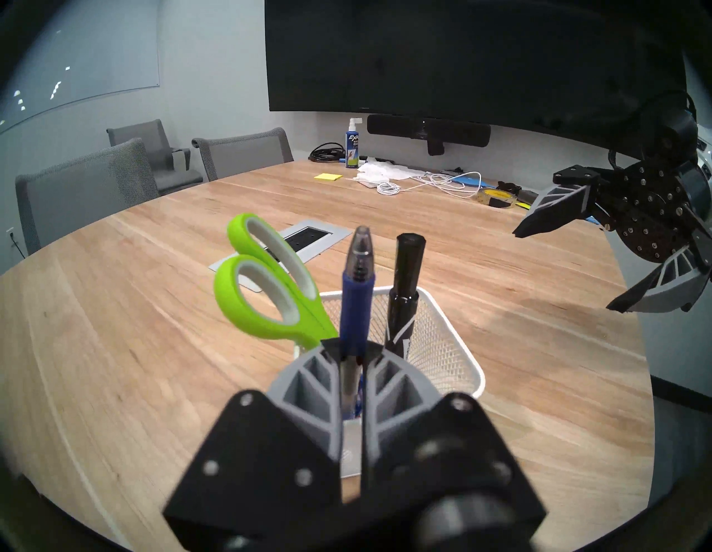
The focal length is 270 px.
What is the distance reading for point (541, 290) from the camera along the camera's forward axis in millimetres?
392

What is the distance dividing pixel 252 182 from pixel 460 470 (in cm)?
94.3

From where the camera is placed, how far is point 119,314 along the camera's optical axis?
12.36 inches

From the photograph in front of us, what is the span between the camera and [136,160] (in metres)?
0.743

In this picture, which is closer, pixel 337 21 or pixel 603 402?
pixel 603 402

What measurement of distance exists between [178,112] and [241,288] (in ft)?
7.437

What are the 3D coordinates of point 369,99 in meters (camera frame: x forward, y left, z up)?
(1.006, -0.058, 0.684)

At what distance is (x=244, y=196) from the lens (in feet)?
2.404

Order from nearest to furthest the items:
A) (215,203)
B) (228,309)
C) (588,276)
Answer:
(228,309) < (588,276) < (215,203)

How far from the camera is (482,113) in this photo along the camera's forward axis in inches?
32.73

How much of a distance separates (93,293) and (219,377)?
0.962 ft

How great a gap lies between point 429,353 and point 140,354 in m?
0.300

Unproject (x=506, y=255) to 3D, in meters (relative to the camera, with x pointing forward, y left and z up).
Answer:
(0.485, -0.282, 0.034)

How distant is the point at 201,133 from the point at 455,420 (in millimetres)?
2317

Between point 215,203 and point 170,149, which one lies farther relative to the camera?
point 170,149

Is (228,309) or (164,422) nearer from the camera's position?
(228,309)

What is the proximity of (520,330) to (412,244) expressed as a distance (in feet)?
0.873

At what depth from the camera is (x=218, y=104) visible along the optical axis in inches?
62.45

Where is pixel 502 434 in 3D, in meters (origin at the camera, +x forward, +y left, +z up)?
(0.210, -0.126, -0.137)

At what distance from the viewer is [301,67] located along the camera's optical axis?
3.528 ft

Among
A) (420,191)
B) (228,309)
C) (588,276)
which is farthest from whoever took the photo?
(420,191)

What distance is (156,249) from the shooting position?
1.512 feet

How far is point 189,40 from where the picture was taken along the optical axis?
4.792 feet
